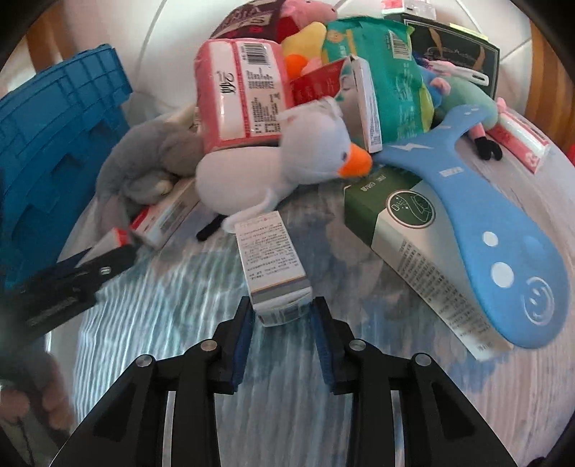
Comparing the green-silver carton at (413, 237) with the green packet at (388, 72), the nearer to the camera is the green-silver carton.
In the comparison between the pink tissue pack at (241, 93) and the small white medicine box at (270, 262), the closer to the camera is the small white medicine box.
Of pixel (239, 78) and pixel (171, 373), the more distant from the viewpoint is pixel (239, 78).
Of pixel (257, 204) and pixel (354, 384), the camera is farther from pixel (257, 204).
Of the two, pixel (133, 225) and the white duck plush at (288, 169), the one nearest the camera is the white duck plush at (288, 169).
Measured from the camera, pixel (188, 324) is 143mm away.
